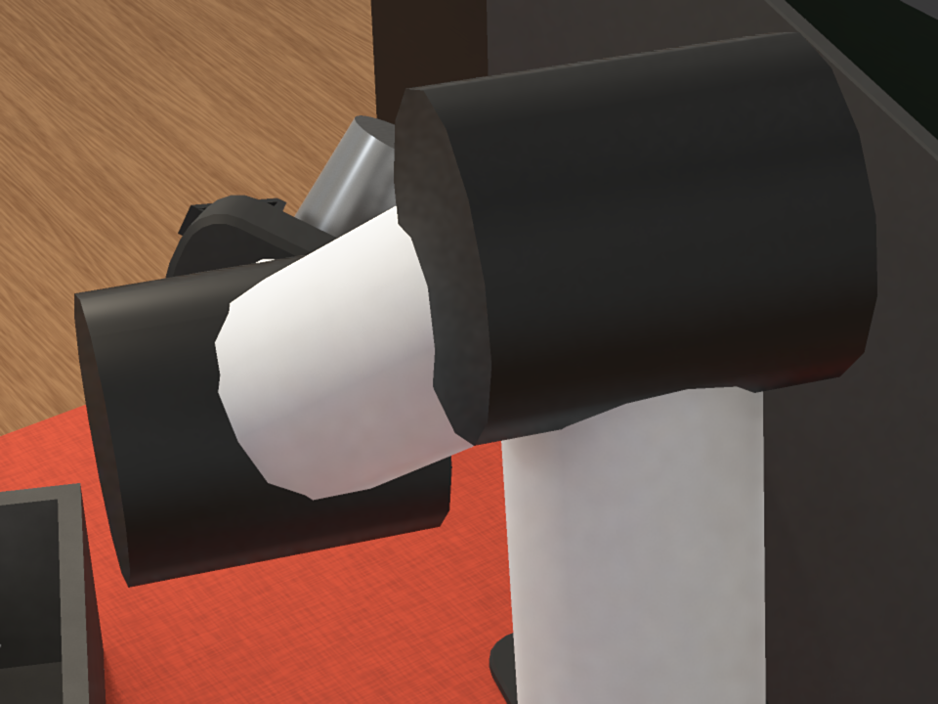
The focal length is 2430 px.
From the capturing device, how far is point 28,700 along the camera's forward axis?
138.8cm

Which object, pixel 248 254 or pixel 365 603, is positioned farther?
pixel 365 603

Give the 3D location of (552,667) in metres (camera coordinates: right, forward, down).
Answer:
(0.025, 0.725, 0.094)

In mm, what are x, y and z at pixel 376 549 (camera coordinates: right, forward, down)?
(-57, 1504, 122)

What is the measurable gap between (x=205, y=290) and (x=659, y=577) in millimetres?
202

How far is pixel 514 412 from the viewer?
65.6cm

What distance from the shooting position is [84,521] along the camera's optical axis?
4.475ft

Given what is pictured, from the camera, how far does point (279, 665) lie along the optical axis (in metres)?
1.42

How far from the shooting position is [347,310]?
733 mm

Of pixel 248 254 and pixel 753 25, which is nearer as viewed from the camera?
pixel 248 254

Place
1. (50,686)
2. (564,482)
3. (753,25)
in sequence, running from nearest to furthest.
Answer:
(564,482) < (753,25) < (50,686)

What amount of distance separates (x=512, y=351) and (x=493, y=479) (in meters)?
0.93

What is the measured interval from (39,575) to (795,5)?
0.53 m

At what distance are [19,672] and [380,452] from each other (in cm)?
70.7

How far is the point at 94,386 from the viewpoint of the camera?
81.6 centimetres

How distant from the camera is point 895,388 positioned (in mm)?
1002

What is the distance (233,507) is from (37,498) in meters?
0.58

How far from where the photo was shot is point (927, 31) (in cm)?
117.2

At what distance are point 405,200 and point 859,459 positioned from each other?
1.311 feet

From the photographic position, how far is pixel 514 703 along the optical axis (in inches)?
53.93

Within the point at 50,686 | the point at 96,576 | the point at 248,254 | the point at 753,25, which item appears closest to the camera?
the point at 248,254

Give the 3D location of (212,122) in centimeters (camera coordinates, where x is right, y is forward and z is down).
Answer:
(-41.3, 390.9, -36.9)
